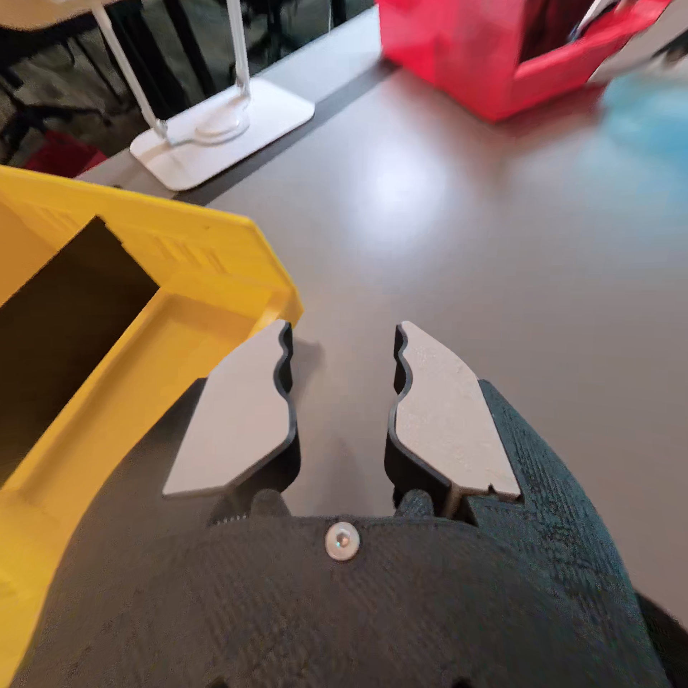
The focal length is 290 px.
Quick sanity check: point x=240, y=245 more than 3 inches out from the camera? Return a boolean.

true

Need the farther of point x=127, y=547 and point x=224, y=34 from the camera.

Point x=224, y=34 is further.

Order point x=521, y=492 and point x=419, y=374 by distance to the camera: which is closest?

Point x=521, y=492, it seems.

